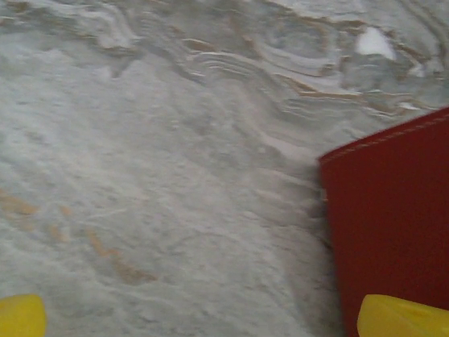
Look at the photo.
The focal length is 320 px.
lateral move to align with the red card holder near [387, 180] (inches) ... 2.6 to the right
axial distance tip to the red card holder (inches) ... 1.4
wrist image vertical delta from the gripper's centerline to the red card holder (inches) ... 1.1 up
